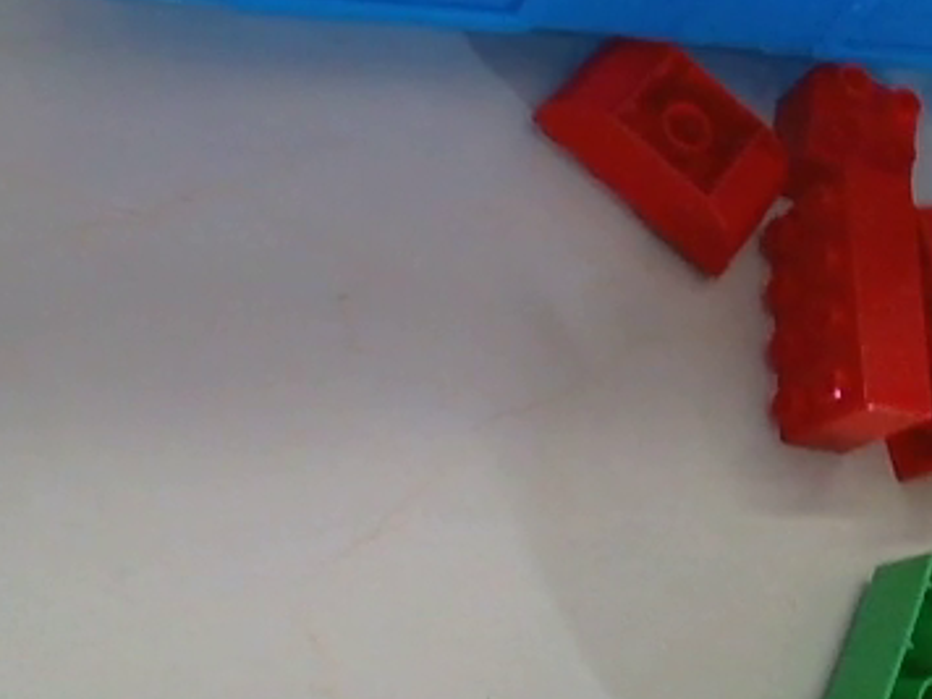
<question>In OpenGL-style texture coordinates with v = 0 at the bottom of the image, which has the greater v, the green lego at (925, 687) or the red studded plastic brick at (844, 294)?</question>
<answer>The red studded plastic brick</answer>
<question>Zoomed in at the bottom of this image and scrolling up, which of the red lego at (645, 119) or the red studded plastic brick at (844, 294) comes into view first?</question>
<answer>The red studded plastic brick</answer>
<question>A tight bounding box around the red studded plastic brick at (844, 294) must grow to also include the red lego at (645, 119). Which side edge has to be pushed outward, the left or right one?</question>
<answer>Left</answer>
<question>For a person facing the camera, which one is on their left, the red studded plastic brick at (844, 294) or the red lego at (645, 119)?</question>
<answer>The red studded plastic brick</answer>
